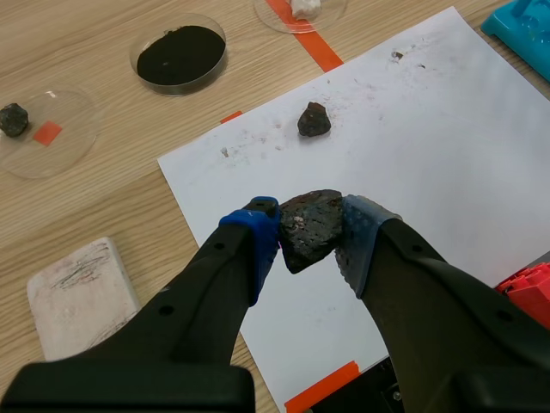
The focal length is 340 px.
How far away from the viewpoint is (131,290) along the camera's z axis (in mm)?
223

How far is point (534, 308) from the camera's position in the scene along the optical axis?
193 mm

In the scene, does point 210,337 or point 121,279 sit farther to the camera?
point 121,279

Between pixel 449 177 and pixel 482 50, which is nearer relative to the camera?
pixel 449 177

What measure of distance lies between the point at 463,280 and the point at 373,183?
173 mm

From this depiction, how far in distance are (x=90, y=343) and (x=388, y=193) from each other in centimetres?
22.3

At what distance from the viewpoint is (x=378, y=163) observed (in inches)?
10.10

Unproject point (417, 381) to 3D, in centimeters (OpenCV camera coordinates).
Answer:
(3.9, 4.8, 9.5)

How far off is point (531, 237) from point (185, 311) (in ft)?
0.806

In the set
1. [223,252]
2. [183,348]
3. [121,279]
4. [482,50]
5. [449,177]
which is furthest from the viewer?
[482,50]

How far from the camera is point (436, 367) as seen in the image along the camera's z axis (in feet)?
0.282

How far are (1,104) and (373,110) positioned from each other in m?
0.331

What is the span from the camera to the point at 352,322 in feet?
0.706

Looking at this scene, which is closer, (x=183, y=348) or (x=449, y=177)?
(x=183, y=348)

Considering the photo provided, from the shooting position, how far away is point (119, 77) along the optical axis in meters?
0.307

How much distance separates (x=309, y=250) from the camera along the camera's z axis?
13.2 cm

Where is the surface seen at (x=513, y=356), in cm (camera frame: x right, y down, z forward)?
(4.5, 2.7, 6.3)

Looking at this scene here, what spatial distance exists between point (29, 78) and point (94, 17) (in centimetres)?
8.9

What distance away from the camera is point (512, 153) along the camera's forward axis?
0.252 meters

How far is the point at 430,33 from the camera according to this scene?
29.9cm

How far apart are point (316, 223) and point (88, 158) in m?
0.228

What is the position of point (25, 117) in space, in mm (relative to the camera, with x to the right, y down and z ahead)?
(-215, -81, 285)

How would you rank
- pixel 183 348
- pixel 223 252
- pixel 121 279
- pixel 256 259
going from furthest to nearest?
pixel 121 279, pixel 256 259, pixel 223 252, pixel 183 348
